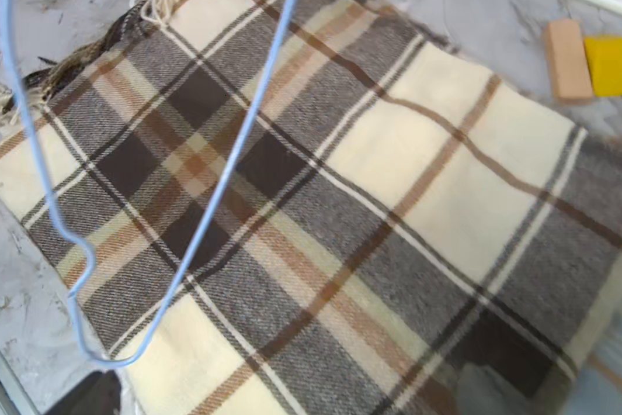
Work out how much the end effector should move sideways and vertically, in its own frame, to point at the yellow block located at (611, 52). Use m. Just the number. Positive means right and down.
[0.251, -0.023]
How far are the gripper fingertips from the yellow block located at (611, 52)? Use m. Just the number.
0.361
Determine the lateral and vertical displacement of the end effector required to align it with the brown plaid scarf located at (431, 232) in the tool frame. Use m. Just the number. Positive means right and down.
[0.097, 0.078]
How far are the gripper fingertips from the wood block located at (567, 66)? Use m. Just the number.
0.347
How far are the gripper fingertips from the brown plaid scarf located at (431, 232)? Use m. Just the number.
0.211
